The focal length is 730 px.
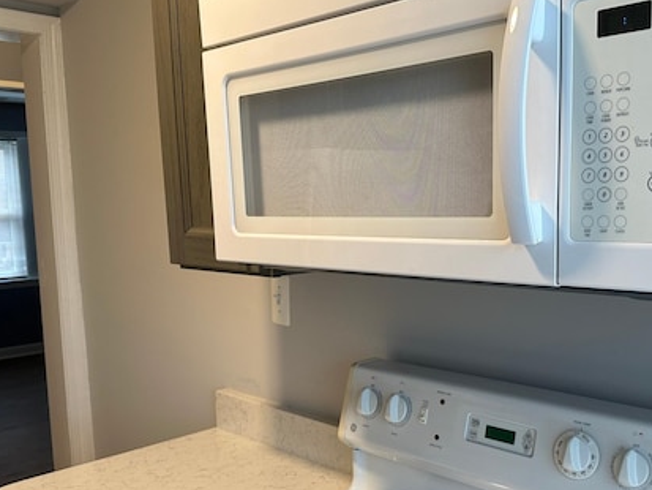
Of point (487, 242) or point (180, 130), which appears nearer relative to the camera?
point (487, 242)

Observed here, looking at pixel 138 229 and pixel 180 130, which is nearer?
pixel 180 130

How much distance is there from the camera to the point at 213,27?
1118 mm

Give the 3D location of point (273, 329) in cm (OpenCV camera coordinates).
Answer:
(-12, 20, 171)

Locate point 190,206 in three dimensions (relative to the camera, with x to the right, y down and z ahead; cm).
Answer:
(-23, -7, 130)

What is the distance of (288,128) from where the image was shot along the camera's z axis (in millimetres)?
1068

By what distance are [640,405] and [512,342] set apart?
0.24m

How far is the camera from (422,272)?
862 millimetres

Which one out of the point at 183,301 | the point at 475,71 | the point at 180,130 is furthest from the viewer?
the point at 183,301

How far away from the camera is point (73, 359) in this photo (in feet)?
8.08

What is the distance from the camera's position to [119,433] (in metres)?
2.36

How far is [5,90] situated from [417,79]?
5.68 m

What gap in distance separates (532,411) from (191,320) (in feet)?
3.73

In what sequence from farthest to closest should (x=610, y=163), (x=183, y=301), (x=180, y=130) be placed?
(x=183, y=301) → (x=180, y=130) → (x=610, y=163)

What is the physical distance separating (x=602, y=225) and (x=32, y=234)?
6.80m

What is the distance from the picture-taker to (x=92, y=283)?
95.0 inches

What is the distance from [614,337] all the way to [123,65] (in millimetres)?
1586

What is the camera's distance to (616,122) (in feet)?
2.25

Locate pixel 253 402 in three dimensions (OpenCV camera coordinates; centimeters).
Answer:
(-17, 37, 173)

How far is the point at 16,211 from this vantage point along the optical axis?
6.76 meters

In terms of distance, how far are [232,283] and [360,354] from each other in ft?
1.53

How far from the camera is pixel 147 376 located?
7.18ft

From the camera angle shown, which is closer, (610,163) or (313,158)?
(610,163)
